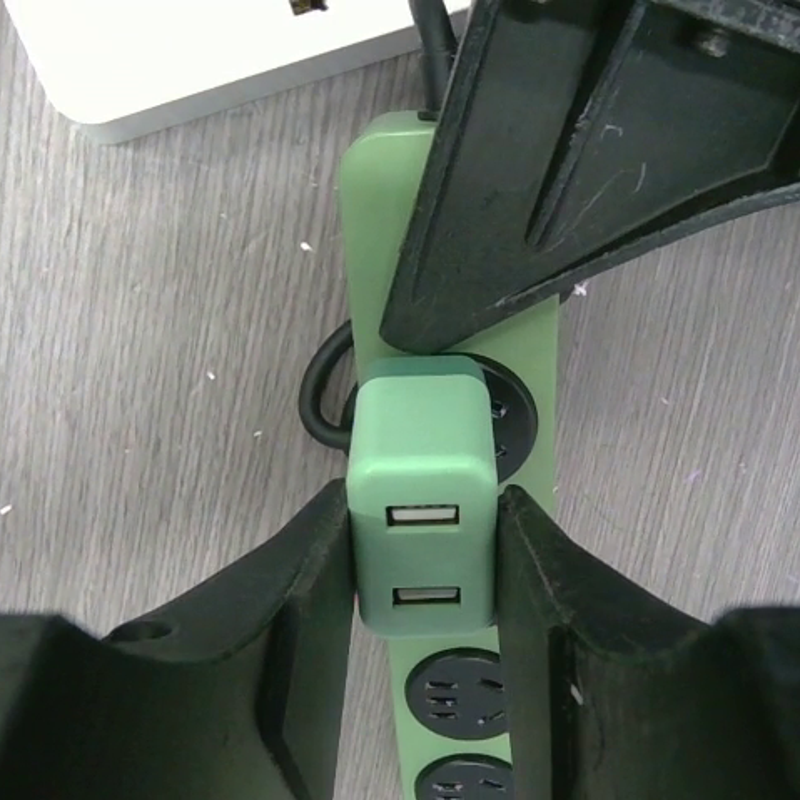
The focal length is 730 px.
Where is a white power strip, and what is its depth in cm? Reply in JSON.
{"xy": [147, 62], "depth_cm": 17.4}
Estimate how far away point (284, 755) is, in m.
0.082
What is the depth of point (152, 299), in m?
0.214
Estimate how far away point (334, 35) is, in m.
0.185
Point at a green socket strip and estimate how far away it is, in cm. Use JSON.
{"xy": [384, 159], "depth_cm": 14.3}
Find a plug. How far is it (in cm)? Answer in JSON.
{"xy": [423, 485], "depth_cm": 12.2}
